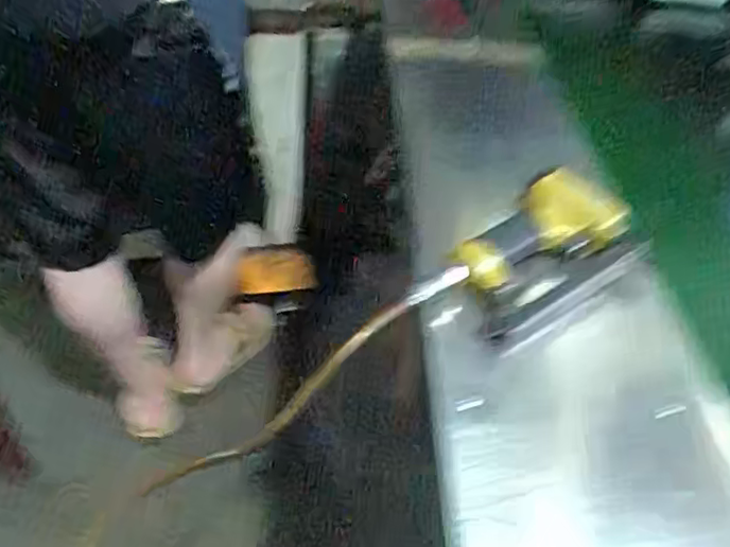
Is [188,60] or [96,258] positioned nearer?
[188,60]

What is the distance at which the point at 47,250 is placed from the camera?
39.67 inches

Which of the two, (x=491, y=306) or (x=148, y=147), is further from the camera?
(x=148, y=147)

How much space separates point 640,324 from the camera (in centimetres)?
64.2

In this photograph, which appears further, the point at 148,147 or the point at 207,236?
the point at 207,236

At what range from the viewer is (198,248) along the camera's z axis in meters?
1.211

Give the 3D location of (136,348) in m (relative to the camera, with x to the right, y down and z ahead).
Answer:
(-0.433, 0.142, 1.298)

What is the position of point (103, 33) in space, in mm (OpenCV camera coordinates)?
(-301, -277, 789)

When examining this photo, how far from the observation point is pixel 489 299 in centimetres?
58.7

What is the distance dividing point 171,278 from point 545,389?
2.686ft

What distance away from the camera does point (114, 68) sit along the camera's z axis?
2.730 ft

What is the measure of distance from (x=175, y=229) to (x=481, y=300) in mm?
735

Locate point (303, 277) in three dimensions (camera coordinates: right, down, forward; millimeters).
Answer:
(-126, 8, 1414)

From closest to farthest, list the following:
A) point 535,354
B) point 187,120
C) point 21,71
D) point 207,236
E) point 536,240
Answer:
point 535,354
point 536,240
point 21,71
point 187,120
point 207,236

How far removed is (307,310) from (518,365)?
36.73 inches

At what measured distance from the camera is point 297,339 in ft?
4.986

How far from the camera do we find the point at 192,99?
2.878 ft

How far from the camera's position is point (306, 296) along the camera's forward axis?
57.00 inches

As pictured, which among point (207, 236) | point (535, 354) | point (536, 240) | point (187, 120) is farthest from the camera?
point (207, 236)

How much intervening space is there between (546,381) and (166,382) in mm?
933

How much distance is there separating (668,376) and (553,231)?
171mm

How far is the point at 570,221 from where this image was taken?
63.7 centimetres
